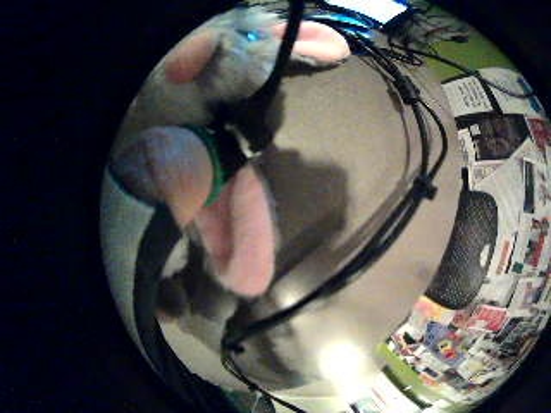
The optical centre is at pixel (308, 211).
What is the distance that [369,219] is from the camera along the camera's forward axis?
2.05 inches

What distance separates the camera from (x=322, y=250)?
0.155 feet

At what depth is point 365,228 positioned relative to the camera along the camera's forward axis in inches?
2.04

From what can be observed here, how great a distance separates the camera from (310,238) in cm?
4.6
